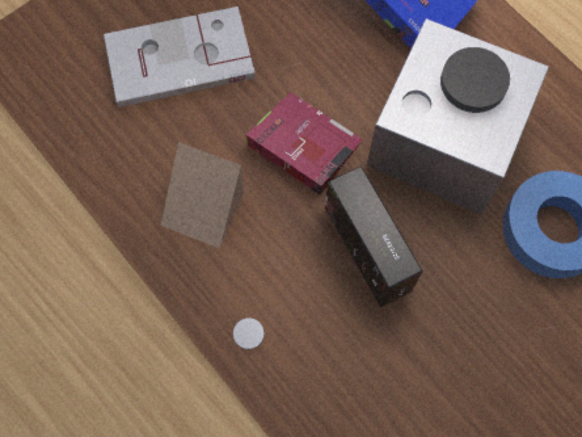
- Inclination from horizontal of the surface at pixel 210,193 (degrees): 49°
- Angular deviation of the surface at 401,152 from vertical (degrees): 0°
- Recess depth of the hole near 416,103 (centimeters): 0.5 centimeters
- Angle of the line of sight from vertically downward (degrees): 19°
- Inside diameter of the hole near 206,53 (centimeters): 1.7 centimeters
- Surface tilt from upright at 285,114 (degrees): 71°
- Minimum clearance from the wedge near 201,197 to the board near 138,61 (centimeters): 5.8 centimeters
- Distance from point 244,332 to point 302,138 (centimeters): 13.6 centimeters
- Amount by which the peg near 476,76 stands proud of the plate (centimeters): 0.8 centimeters
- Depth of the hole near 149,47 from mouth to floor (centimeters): 0.7 centimeters
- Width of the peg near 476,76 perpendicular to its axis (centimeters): 4.1 centimeters
